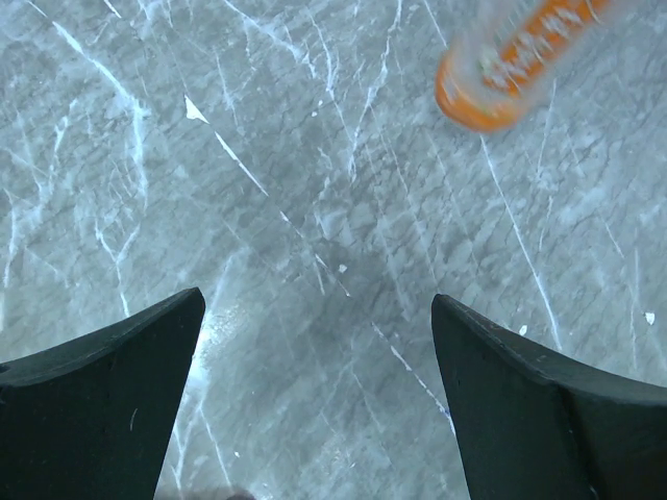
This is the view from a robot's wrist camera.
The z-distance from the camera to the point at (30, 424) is 65mm.
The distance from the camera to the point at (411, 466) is 277mm.
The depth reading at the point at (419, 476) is 277mm.
